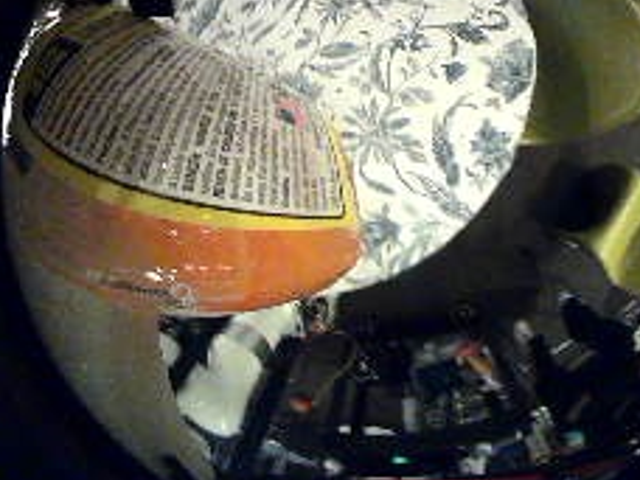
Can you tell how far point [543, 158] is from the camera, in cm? 67.2 cm
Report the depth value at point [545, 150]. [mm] 644 mm
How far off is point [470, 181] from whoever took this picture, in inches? 9.7 in
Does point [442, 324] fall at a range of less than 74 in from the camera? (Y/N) Y
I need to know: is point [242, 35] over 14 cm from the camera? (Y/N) Y
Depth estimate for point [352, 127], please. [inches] 10.5 in
